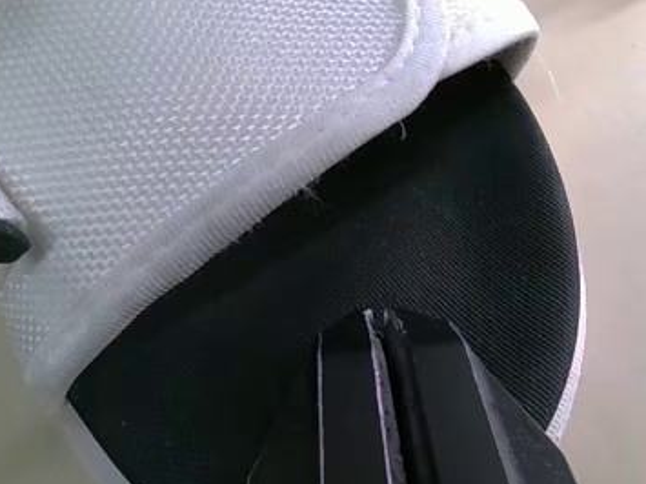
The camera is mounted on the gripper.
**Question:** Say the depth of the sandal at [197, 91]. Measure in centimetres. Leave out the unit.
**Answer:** 9.8

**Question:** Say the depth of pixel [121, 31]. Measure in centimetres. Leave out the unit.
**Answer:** 10.5

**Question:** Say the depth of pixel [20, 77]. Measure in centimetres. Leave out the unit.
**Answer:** 10.6

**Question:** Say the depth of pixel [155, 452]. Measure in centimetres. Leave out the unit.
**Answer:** 9.6

